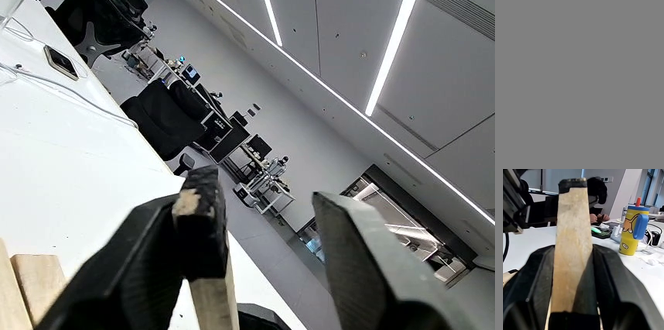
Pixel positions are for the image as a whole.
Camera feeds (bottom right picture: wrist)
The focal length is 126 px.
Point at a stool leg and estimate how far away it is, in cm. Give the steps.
Location: (572, 243)
Opposite edges: (555, 246), (592, 246)
Size in the image = 592 - 555 = 37 px
True size ≈ 2.6 cm
Distance = focal length × true size / size in the image = 126 × 2.6 / 37 = 8.9 cm
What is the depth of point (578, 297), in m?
0.071
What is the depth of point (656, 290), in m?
0.334
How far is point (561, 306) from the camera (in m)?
0.070
